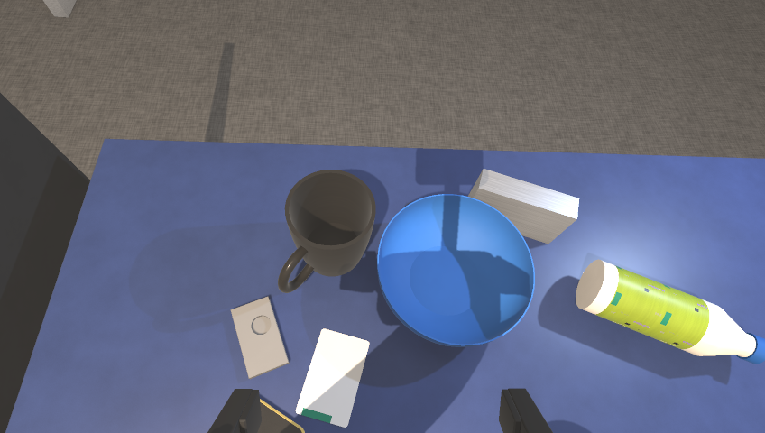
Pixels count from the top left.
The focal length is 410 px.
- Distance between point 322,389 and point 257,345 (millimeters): 81
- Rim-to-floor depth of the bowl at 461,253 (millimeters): 54
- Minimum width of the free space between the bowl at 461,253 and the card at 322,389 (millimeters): 47
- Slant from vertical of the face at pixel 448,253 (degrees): 90
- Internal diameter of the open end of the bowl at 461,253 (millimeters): 164
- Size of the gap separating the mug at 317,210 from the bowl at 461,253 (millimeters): 11
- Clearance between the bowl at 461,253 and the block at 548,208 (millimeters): 7
